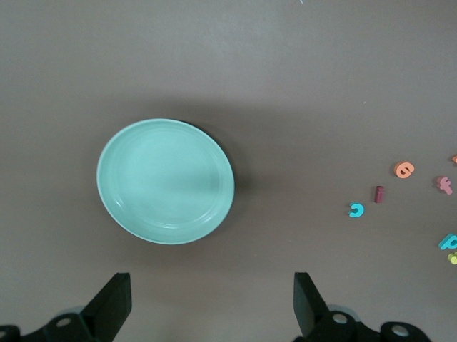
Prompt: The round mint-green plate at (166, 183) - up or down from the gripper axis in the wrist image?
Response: up

